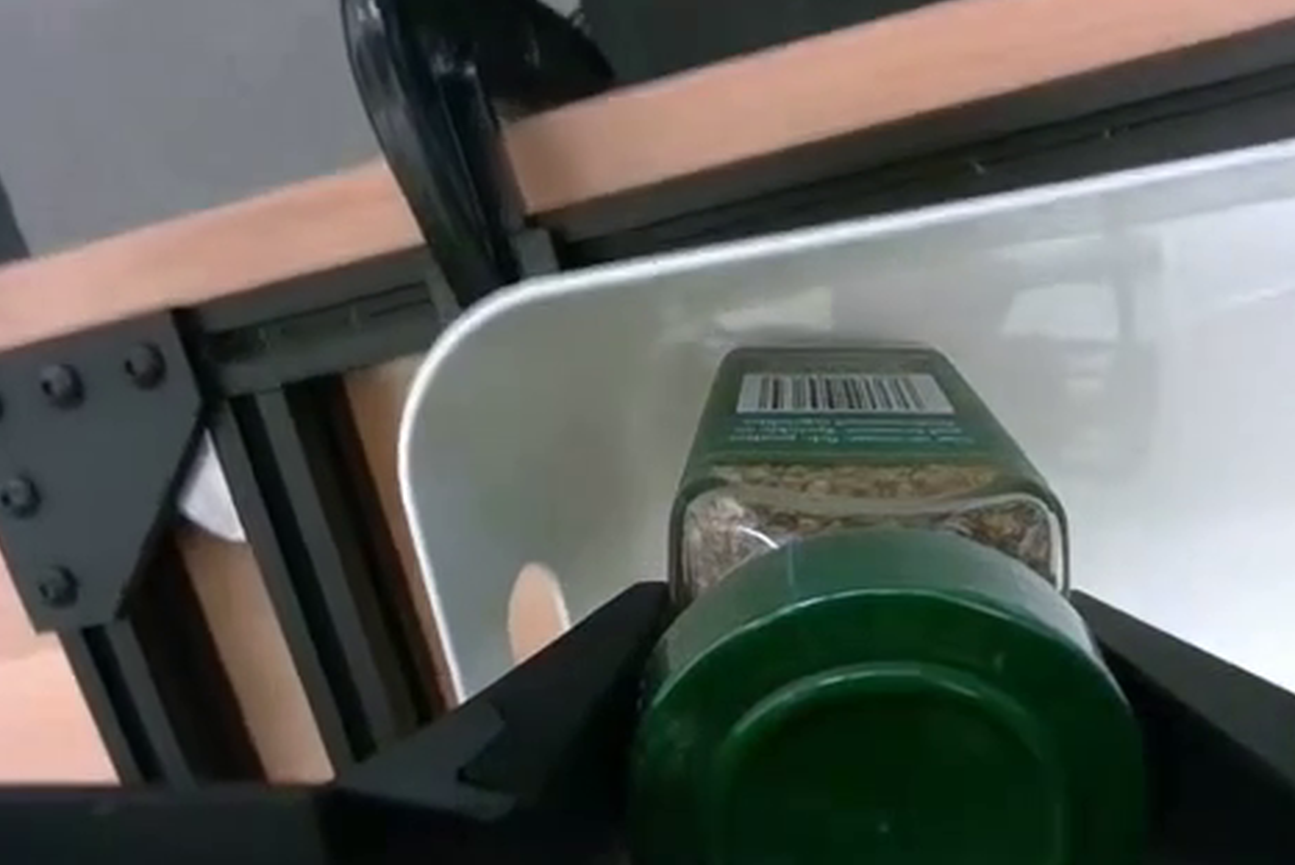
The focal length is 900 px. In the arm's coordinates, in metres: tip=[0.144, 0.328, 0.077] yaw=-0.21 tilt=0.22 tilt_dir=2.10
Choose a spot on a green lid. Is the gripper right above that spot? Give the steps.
Green lid: at (887, 757)
Where the gripper would land: (833, 630)
Offset right in the image ≈ 0.006 m
Offset up in the image ≈ 0.003 m
Image right, in the arm's axes = (cos(yaw), sin(yaw)) = (cos(-0.21), sin(-0.21)) = (0.978, -0.208)
Image up, in the arm's axes = (-sin(yaw), cos(yaw)) = (0.208, 0.978)
Move = offset right * image right + offset up * image up = 0.006 * (0.978, -0.208) + 0.003 * (0.208, 0.978) = (0.006, 0.002) m
Target = tip + move = (0.144, 0.328) + (0.006, 0.002) = (0.150, 0.330) m
Length of the move = sqrt(0.006^2 + 0.002^2) = 0.006 m
Lined up (within 0.02 m)? 0.006 < 0.02, so yes
